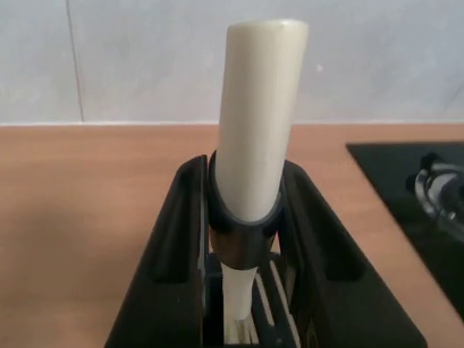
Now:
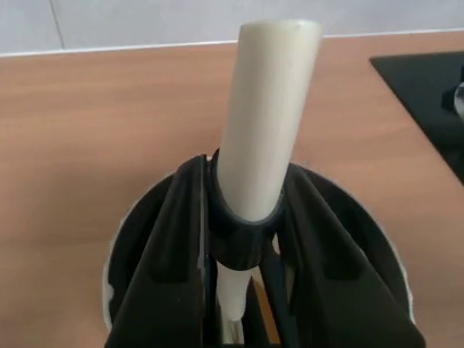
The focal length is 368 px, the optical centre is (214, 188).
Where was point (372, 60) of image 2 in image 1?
[347, 145]
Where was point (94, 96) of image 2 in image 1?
[107, 165]
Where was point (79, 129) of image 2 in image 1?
[93, 195]
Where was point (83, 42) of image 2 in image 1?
[98, 115]
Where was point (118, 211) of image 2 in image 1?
[126, 272]
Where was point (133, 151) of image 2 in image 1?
[140, 217]
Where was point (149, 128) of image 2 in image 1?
[154, 196]
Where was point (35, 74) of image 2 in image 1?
[55, 141]
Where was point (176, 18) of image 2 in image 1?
[181, 100]
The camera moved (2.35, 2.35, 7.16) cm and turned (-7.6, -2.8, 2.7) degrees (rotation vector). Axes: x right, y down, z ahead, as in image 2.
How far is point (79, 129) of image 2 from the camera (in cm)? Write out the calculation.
Match in image 1: (93, 195)
Lens distortion: small
Corrected for the turn = (93, 195) rotated by (7.6, 2.8, -2.7) degrees = (111, 152)
Disparity in x = 111 − 79 = 32 px
Pixels from centre = 111 − 214 = -103 px
Depth = (focal length × move right − pixels from centre × move ahead) ÷ disparity = (368 × 2.35 − (-103) × 7.16) ÷ 32 = (864.8 − (-737.48)) ÷ 32 = 1602.28 ÷ 32 = 50.1 cm
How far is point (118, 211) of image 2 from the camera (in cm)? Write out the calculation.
Match in image 1: (126, 272)
Lens distortion: small
Corrected for the turn = (126, 272) rotated by (7.6, 2.8, -2.7) degrees = (149, 225)
Disparity in x = 149 − 118 = 31 px
Pixels from centre = 149 − 214 = -65 px
Depth = (focal length × move right − pixels from centre × move ahead) ÷ disparity = (368 × 2.35 − (-65) × 7.16) ÷ 31 = (864.8 − (-465.4)) ÷ 31 = 1330.2 ÷ 31 = 42.9 cm
